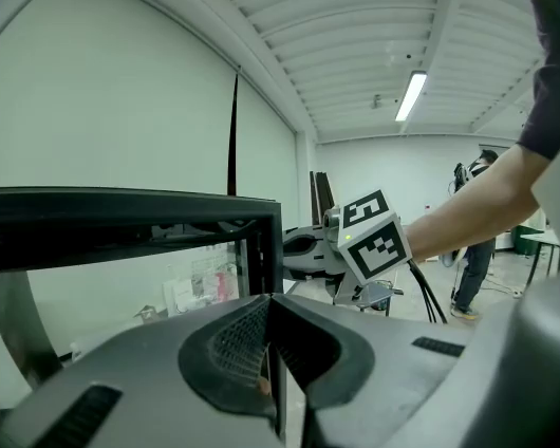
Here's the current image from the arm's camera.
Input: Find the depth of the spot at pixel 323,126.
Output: 3092 mm
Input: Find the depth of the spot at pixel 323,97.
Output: 2151 mm
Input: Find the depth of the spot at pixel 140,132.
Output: 593 mm
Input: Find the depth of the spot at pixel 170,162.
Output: 796 mm
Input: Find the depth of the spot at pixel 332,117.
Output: 2760 mm
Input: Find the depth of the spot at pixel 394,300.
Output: 1532 mm
